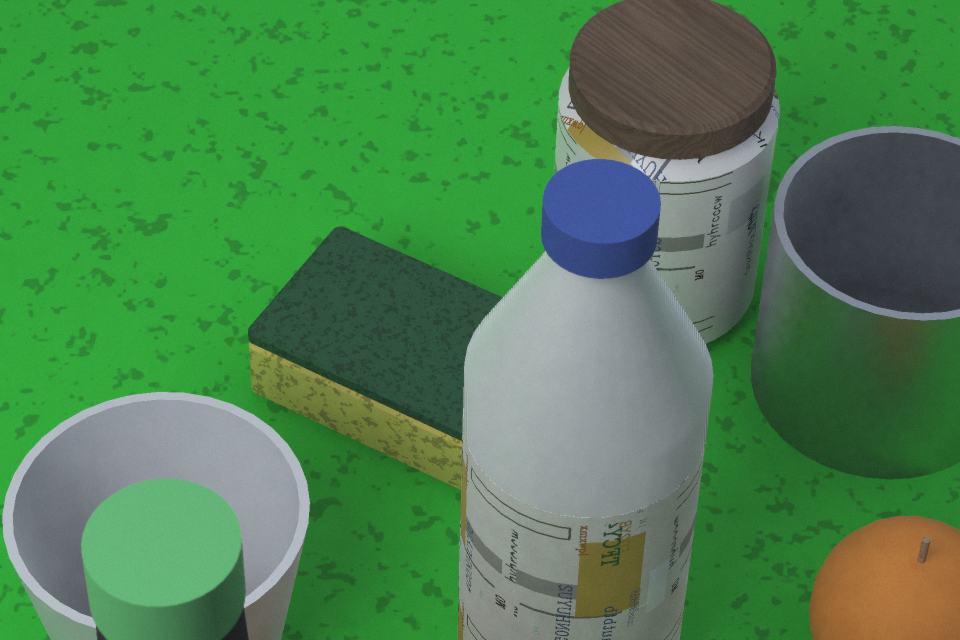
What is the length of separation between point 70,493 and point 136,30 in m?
0.277

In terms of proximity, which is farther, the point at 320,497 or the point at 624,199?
the point at 320,497

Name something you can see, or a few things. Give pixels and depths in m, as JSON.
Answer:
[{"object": "sponge", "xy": [373, 350], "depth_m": 0.891}]

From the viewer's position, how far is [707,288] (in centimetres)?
90.8

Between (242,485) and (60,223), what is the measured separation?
0.186 metres

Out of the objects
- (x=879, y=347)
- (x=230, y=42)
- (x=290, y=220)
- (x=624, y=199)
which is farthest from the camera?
(x=230, y=42)

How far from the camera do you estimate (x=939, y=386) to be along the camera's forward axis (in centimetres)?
86.6

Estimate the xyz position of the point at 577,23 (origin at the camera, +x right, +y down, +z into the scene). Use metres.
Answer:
(0.038, -0.116, 1.048)

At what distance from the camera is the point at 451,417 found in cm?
87.2

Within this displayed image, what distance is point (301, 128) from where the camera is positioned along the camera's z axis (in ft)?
3.301

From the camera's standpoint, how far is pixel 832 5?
1058 mm

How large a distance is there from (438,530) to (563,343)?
0.200m

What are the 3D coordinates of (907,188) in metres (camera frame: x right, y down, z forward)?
(0.146, -0.045, 0.915)

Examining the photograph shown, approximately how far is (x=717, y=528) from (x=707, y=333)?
0.077 meters

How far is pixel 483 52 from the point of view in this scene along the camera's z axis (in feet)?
3.399

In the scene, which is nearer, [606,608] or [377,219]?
[606,608]

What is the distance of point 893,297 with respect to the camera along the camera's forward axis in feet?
3.116

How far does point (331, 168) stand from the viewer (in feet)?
3.256
